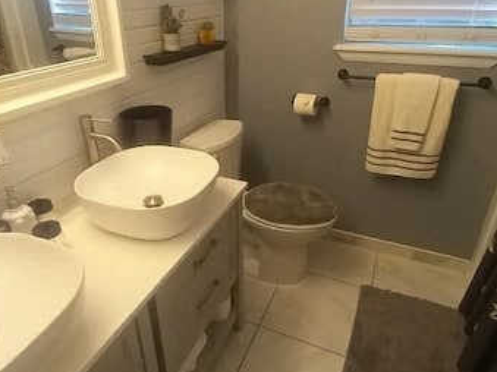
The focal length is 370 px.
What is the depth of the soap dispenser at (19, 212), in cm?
100.0
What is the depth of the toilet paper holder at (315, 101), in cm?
194.8
